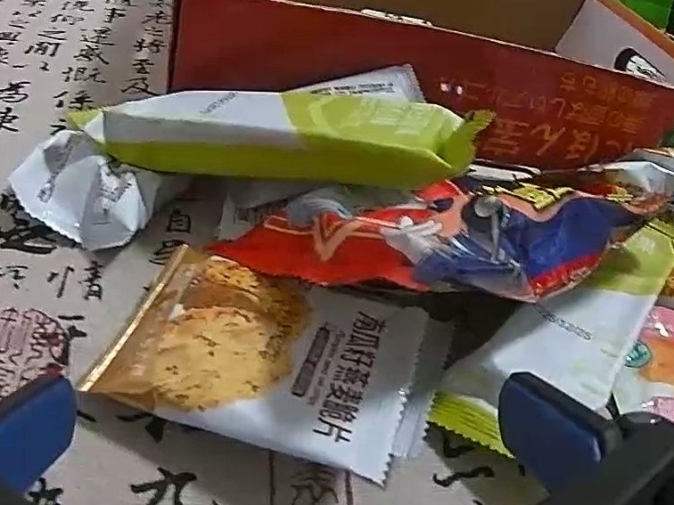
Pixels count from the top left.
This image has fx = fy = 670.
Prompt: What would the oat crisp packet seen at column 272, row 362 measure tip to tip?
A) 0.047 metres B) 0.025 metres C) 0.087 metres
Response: C

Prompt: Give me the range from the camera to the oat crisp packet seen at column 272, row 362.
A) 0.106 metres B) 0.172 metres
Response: B

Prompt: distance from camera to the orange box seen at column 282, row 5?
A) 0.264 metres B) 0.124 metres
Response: A

